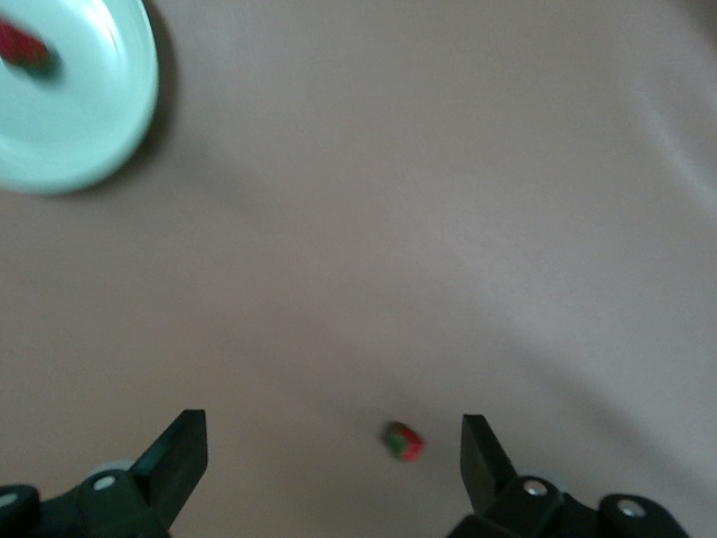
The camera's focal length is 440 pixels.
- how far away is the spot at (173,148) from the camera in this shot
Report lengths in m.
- It's 0.361 m away.
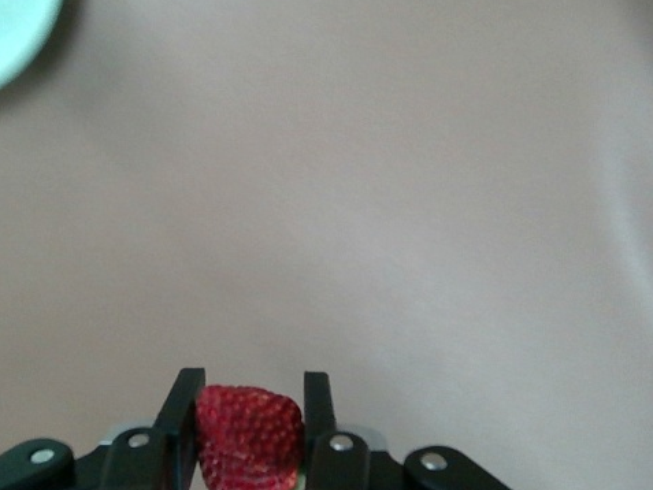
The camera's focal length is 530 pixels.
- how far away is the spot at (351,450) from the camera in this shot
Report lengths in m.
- It's 0.118 m away.
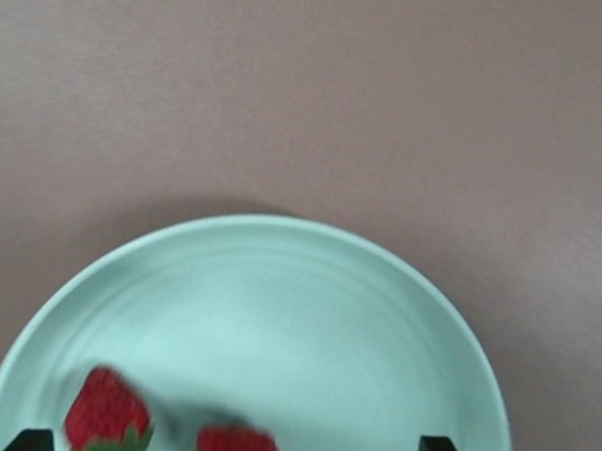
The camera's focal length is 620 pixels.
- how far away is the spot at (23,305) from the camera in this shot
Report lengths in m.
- It's 0.237 m away.
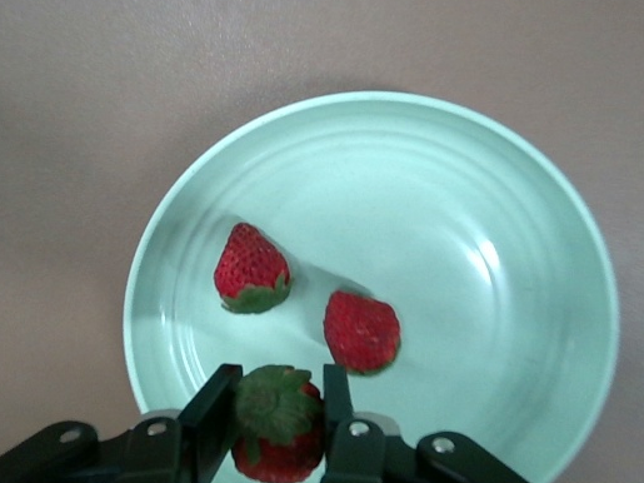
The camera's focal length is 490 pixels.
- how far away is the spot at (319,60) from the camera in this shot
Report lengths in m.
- It's 0.200 m away.
